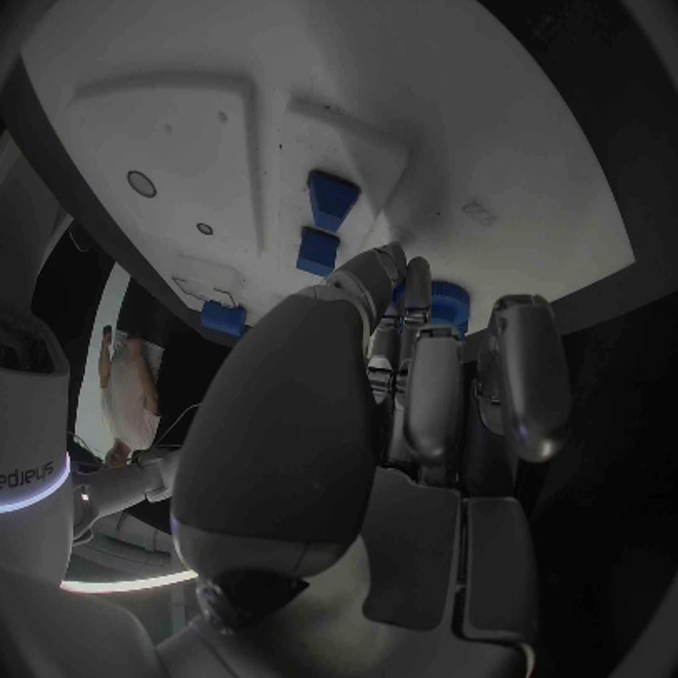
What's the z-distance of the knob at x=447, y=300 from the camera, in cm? 15.8 cm.
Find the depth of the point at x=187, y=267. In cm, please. 19.3 cm.
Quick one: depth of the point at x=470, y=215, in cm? 10.0 cm.
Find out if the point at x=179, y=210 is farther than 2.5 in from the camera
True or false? True.
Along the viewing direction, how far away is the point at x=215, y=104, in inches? 2.5 in.
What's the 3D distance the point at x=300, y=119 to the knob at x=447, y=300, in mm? 137 mm.
